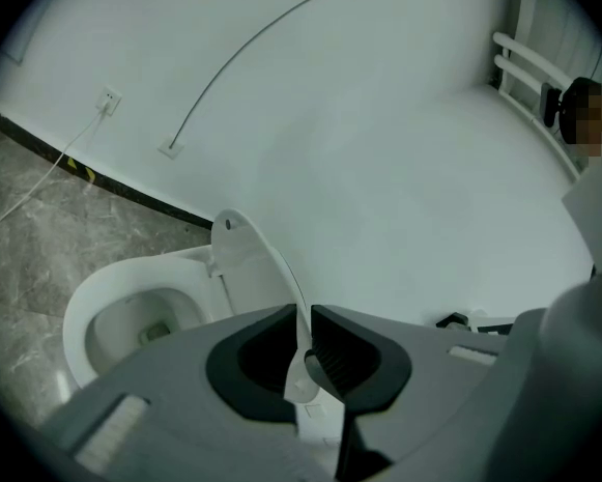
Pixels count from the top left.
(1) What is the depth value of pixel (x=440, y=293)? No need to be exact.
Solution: Its depth is about 20 in.
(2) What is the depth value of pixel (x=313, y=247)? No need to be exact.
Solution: Its depth is about 32 in.
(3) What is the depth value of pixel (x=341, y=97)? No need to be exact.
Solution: Its depth is about 23 in.
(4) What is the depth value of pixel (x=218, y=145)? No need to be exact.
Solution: Its depth is about 25 in.
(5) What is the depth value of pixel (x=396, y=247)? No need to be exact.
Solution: Its depth is about 25 in.
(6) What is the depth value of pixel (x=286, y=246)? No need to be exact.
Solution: Its depth is about 35 in.
